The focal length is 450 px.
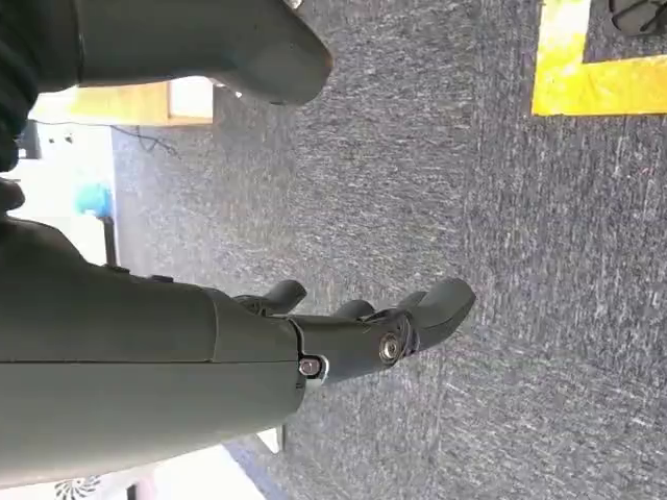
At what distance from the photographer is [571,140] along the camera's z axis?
0.55 metres

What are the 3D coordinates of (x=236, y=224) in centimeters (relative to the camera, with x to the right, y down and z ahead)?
(-29.9, -7.8, 140.1)

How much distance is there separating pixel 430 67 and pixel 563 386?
519 millimetres

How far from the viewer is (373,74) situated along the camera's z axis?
83.2cm

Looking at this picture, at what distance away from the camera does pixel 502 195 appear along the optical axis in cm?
64.1

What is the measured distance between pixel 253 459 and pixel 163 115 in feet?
4.12

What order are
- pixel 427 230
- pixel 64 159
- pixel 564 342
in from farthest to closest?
pixel 64 159, pixel 427 230, pixel 564 342

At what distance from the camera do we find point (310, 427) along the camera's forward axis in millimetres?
1159

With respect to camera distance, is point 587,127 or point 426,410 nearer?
point 587,127

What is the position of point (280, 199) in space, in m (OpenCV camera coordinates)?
(-0.134, -0.129, 1.161)

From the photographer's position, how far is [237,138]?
132.2cm

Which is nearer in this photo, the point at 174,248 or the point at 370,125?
the point at 370,125

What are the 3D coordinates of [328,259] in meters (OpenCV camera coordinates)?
(-0.010, 0.022, 1.018)

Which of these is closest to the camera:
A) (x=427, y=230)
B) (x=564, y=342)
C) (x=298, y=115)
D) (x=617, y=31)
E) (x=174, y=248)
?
(x=617, y=31)

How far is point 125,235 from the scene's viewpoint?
8.763 ft

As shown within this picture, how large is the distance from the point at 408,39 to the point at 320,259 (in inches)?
19.74

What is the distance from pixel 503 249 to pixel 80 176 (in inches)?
130.97

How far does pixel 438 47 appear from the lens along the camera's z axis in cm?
70.5

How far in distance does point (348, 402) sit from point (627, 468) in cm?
57.3

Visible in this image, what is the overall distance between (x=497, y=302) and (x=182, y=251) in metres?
1.45

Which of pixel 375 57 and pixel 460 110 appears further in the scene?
pixel 375 57

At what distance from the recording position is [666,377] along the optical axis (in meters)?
0.50

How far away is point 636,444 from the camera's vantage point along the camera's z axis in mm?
532
